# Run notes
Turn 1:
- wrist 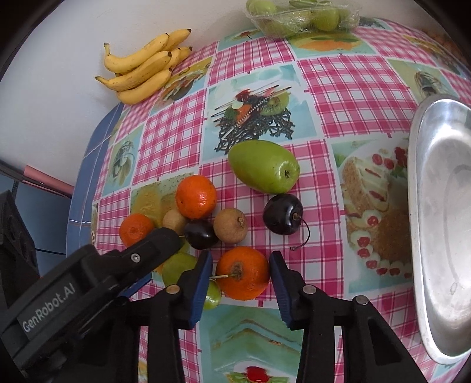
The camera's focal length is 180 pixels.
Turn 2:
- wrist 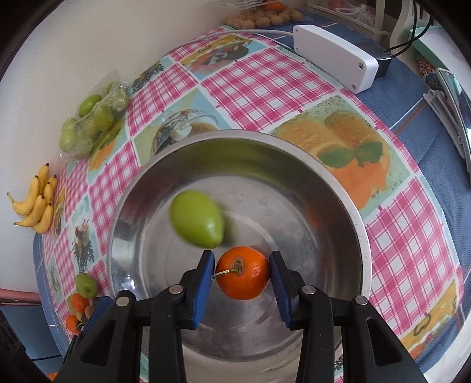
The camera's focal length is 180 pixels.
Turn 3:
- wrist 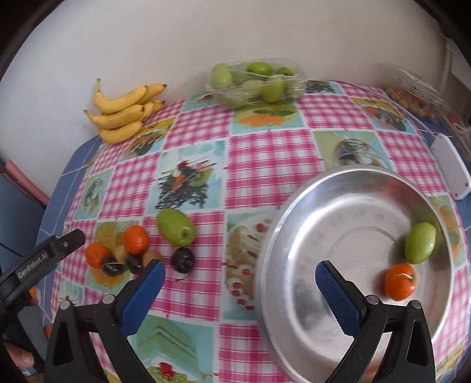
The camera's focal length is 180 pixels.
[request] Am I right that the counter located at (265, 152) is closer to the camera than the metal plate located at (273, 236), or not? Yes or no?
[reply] No.
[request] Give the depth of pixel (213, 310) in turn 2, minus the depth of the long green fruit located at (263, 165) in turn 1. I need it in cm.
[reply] 3.2 cm.
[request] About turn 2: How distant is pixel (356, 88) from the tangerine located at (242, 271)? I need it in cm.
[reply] 21.7 cm.
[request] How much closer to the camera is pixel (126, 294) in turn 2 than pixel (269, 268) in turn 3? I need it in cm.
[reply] 7.7 cm.
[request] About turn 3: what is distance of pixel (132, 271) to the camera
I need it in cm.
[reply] 18.3 cm.
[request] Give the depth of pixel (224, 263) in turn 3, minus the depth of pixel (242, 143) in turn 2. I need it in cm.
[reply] 4.7 cm.
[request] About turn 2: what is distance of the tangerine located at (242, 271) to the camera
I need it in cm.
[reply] 10.4 cm.
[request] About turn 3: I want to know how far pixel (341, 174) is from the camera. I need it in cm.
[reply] 16.4 cm.
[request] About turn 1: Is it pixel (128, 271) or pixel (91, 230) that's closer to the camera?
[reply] Pixel (128, 271).
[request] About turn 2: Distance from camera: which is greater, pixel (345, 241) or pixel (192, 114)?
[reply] Pixel (192, 114).
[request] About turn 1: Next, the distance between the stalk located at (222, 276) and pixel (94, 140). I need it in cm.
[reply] 64.8 cm.
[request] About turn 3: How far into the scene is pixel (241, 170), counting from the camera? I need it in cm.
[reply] 23.3 cm.
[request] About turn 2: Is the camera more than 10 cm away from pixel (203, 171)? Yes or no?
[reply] Yes.
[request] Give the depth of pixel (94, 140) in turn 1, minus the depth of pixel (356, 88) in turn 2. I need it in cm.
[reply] 30.2 cm.
